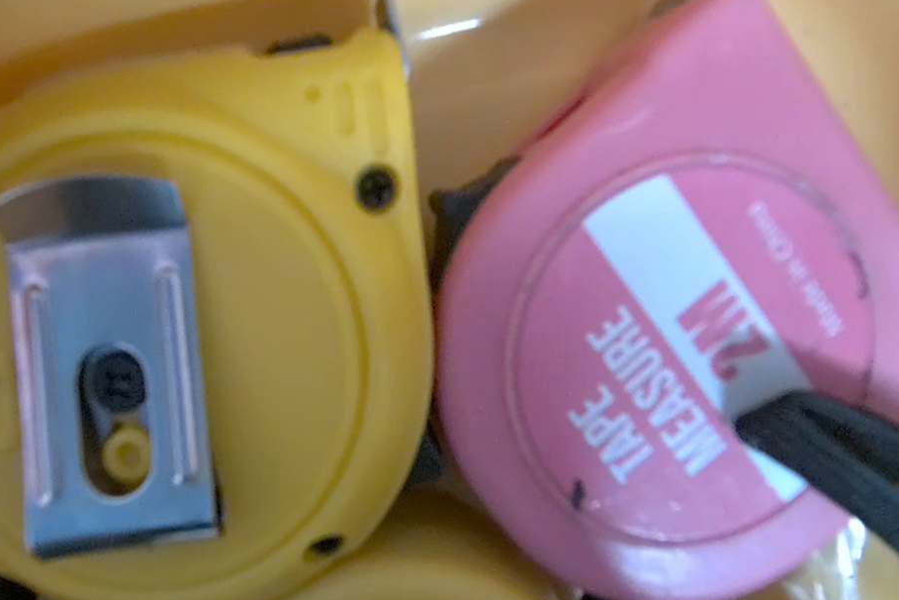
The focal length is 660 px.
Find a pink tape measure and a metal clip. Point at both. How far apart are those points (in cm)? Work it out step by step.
Pink tape measure: pixel (689, 264), depth ≈ 7.5 cm
Metal clip: pixel (116, 450), depth ≈ 6.9 cm
Offset across the image ≈ 6.5 cm
Depth offset = 7.5 − 6.9 = 0.6 cm
Distance = √(offset across the image² + depth offset²) = √(6.5² + 0.6²) = 6.5 cm
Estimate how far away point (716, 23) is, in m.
0.071
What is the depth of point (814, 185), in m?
0.073
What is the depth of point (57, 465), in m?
0.068
